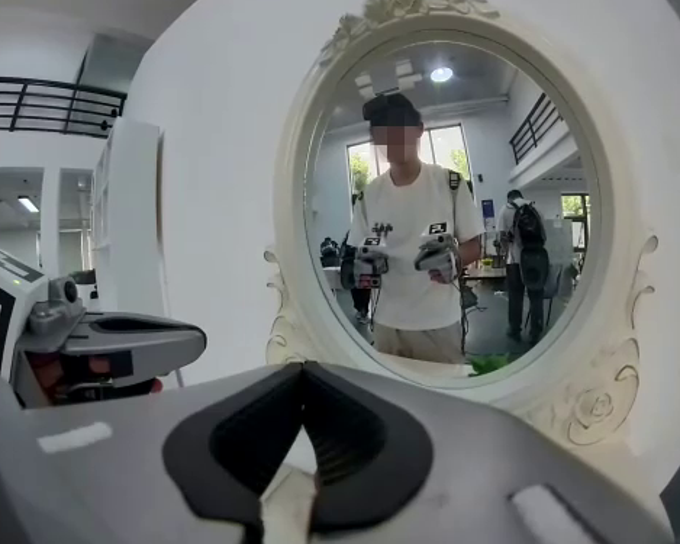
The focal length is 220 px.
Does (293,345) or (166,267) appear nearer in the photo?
(293,345)

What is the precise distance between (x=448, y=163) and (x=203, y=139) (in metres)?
0.688

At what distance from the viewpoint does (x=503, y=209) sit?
27.1 centimetres

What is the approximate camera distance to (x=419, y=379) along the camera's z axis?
0.330 metres

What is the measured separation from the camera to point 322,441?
91 millimetres

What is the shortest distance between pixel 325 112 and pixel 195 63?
83.4 cm

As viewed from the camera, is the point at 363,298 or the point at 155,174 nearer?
the point at 363,298

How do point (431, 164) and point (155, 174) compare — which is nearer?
point (431, 164)

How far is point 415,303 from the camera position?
0.346 m

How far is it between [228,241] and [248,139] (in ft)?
0.890

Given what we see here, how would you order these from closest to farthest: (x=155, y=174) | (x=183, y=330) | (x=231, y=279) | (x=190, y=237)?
(x=183, y=330)
(x=231, y=279)
(x=190, y=237)
(x=155, y=174)

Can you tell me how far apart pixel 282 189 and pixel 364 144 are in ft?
0.533

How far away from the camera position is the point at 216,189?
52.6cm

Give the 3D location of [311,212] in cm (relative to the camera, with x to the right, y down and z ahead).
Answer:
(-5.0, -10.6, 37.7)

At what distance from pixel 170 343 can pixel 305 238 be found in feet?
0.935

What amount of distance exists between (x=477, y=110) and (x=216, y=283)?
0.738 meters

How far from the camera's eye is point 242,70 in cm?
40.8

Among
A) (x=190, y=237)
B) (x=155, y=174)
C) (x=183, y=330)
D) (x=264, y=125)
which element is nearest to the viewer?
(x=183, y=330)

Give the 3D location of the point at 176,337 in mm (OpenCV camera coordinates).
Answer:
(-108, 47, 120)

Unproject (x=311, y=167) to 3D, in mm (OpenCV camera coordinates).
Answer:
(-48, -186, 359)

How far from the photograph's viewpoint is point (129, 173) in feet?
2.346

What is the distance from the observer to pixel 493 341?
29.7 centimetres

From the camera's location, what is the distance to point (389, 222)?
13.58 inches
